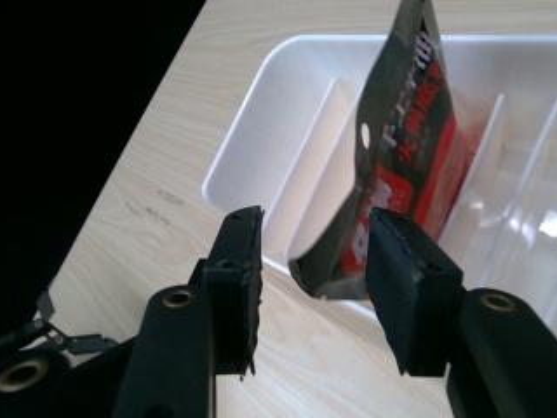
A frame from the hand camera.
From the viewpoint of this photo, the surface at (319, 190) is 24.4 centimeters away.
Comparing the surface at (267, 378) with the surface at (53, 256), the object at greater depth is the surface at (53, 256).
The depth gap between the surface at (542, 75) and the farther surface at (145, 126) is 32.2 centimeters.
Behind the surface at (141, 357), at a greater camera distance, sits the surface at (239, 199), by 20.9 centimeters.
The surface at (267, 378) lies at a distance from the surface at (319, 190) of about 14.7 centimeters.
